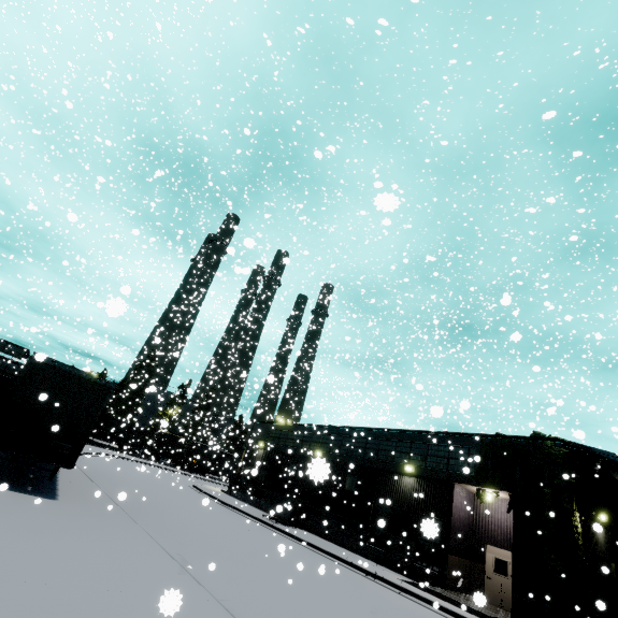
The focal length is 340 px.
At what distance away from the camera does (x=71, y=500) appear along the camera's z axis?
419 inches

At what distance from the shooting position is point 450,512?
59.5 ft

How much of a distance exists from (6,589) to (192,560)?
20.3ft

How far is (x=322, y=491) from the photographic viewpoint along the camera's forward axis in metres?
25.7

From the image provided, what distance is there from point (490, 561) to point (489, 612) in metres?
3.90

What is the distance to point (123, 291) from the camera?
4.89 meters

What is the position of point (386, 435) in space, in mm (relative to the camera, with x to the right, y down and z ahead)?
(5405, 9092, 23922)

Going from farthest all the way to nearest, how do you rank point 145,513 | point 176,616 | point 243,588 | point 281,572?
point 145,513, point 281,572, point 243,588, point 176,616

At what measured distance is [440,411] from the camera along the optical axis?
492 centimetres

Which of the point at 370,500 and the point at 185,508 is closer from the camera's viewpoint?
the point at 185,508

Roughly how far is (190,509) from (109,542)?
41.5 ft

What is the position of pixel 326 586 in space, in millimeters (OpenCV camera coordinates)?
(587, 9771, 11617)

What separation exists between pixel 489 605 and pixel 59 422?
20240 millimetres

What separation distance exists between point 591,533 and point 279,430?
24581mm

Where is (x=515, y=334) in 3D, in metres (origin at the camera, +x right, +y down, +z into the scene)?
(3.52, 0.49, 5.94)

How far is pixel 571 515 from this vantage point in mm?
14351

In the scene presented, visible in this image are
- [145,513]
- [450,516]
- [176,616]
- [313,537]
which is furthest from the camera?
[313,537]

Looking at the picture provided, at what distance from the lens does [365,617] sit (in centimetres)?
953

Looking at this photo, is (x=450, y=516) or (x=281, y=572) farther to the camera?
(x=450, y=516)

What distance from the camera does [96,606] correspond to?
4.73 metres

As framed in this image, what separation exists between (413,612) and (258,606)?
7.77 meters

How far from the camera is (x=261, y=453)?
113 feet

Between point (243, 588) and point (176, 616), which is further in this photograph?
point (243, 588)
